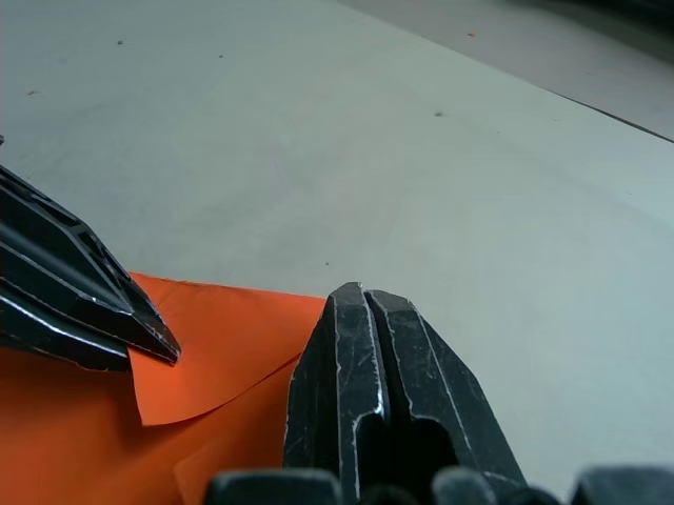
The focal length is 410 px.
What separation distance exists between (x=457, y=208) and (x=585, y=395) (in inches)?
2.97

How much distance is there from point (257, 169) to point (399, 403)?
128 millimetres

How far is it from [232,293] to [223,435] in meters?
0.041

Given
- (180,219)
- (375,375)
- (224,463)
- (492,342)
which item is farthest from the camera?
(180,219)

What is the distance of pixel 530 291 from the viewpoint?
0.131 m

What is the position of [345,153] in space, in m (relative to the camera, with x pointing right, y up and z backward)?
(0.004, 0.042, -0.179)

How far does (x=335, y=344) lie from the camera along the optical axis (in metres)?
0.069

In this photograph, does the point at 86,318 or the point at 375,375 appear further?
the point at 86,318

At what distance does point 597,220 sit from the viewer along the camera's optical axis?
15.5 cm

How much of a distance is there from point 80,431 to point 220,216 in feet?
0.257

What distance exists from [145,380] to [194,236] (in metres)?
0.057

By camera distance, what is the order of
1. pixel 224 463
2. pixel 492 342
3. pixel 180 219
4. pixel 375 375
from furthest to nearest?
pixel 180 219
pixel 492 342
pixel 224 463
pixel 375 375

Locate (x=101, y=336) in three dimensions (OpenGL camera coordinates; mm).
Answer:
(-59, -22, -103)

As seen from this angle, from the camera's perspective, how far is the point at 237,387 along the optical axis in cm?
9.9

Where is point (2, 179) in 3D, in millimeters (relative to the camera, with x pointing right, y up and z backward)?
(-84, 18, -102)

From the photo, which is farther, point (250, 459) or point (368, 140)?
point (368, 140)

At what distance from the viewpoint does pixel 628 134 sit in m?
0.197

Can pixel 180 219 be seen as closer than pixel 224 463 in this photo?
No

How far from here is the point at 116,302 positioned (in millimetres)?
103

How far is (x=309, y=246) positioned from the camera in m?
0.141

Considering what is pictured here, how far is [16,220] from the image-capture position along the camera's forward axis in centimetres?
9.8

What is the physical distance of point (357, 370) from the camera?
64 mm
